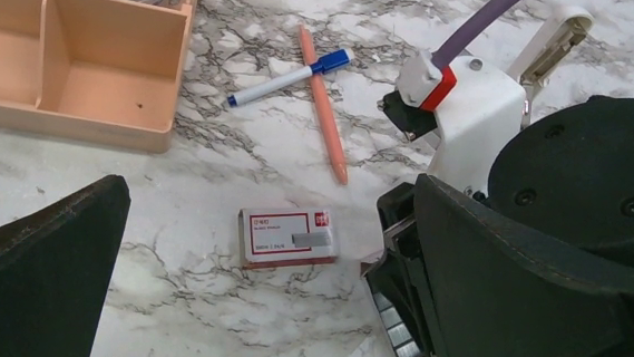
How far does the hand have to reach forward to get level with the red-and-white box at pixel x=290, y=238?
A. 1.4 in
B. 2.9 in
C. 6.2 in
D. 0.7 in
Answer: B
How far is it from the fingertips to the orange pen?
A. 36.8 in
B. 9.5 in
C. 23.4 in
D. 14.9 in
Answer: B
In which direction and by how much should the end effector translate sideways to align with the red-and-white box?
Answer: Right: 0.2 in.
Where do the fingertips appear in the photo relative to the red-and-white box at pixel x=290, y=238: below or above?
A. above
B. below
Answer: A
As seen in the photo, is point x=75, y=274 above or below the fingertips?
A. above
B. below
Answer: B
